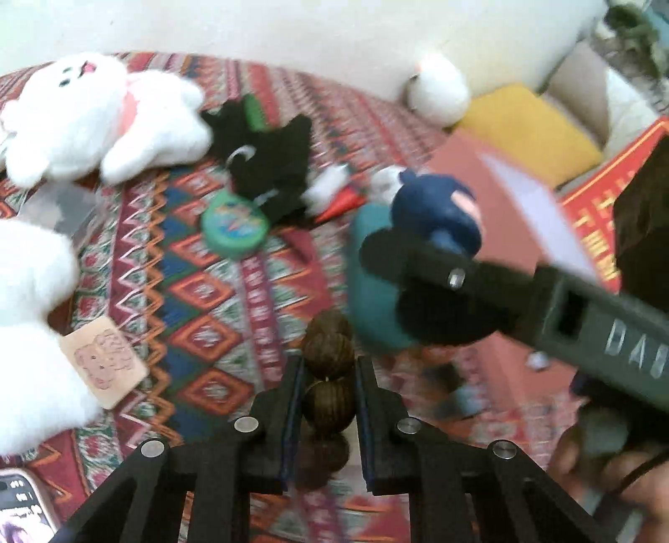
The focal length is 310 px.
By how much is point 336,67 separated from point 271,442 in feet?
2.368

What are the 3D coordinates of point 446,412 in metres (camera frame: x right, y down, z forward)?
(0.101, 0.119, 0.254)

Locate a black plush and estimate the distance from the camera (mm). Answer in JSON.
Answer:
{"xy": [268, 159], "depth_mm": 276}

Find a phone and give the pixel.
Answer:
(20, 509)

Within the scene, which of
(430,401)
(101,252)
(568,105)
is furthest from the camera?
(568,105)

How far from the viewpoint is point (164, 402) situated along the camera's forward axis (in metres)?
0.164

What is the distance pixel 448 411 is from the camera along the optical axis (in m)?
0.256

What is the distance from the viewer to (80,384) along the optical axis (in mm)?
111

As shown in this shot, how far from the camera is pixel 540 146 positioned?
0.603m

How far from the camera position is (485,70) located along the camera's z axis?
0.646 metres

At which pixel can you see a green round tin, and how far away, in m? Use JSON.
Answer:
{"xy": [233, 225], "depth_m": 0.237}

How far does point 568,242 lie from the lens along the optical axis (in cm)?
46.8

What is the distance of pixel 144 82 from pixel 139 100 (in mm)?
33

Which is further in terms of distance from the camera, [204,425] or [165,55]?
[165,55]

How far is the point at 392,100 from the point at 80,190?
0.721m

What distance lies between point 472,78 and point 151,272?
2.883ft

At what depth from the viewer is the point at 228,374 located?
0.634ft

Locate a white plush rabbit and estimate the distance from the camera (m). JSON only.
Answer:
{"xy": [96, 116], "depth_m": 0.168}

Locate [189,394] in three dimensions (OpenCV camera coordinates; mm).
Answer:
(-92, 72, 174)

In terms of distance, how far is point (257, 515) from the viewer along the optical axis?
0.150 m

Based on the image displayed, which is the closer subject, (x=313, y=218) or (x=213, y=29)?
(x=313, y=218)
